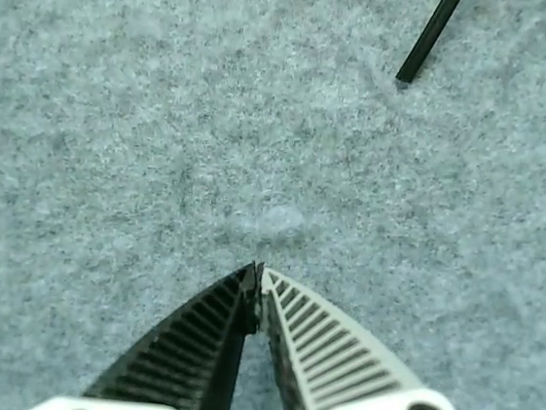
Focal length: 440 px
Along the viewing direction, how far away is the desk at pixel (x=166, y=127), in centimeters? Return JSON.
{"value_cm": 14.1}
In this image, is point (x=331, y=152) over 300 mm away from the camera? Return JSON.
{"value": false}
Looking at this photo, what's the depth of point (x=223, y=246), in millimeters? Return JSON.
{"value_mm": 136}
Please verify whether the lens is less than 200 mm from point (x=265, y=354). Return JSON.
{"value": true}
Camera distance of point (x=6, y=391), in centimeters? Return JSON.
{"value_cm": 13.4}
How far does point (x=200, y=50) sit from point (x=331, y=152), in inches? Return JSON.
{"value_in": 2.1}
